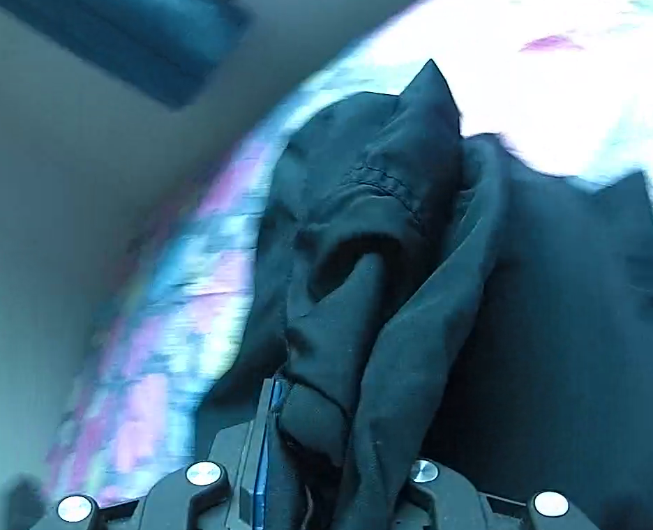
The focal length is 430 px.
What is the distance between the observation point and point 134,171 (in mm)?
1076

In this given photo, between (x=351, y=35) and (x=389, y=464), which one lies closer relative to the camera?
(x=389, y=464)

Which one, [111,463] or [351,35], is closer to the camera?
[111,463]

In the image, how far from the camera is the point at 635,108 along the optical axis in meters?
0.196

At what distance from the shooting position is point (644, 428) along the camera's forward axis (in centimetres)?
12.0

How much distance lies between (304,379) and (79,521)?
5.7 cm

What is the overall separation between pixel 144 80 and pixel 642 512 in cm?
84.6

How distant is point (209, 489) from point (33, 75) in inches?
44.56

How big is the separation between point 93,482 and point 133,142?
800mm

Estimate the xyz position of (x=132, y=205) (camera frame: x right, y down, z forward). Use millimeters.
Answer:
(-582, -185, 1191)

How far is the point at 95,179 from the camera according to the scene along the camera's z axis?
1105 mm

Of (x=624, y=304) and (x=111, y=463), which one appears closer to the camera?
(x=624, y=304)

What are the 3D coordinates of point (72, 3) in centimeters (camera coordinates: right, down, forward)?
(-43.8, -46.5, 54.6)

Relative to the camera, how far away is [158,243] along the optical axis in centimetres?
95.9

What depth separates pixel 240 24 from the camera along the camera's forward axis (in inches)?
26.38

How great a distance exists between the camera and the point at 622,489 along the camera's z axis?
0.366 feet

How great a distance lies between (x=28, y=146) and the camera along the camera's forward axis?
99.9cm
